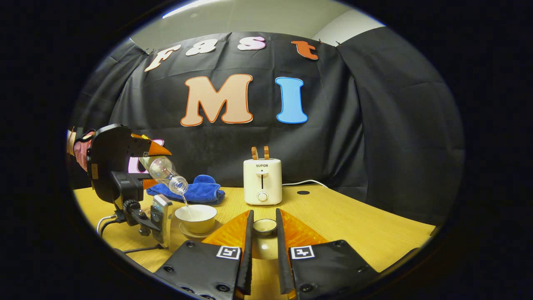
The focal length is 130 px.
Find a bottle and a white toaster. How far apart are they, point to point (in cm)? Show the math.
Bottle: at (158, 169), depth ≈ 20.7 cm
White toaster: at (261, 170), depth ≈ 41.4 cm
Offset in the image plane ≈ 20.8 cm
Depth offset = 41.4 - 20.7 = 20.7 cm
Distance = sqrt(offset in the image plane^2 + depth offset^2) = sqrt(20.8^2 + 20.7^2) = 29.3 cm
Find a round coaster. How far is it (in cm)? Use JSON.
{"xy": [198, 236], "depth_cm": 19.2}
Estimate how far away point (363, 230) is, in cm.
18.9
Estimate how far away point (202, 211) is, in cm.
25.0
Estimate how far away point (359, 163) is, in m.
0.651
